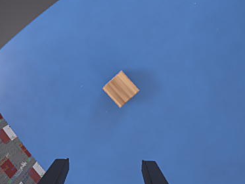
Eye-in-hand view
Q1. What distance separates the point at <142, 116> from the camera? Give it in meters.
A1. about 0.334 m

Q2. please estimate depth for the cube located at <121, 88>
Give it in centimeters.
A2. about 29.5 cm

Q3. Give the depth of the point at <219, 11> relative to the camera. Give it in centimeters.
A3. about 31.9 cm

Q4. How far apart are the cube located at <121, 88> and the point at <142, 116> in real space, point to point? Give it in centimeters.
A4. about 6.2 cm

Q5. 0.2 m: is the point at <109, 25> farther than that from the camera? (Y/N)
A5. Y

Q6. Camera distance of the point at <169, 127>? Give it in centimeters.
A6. about 33.7 cm

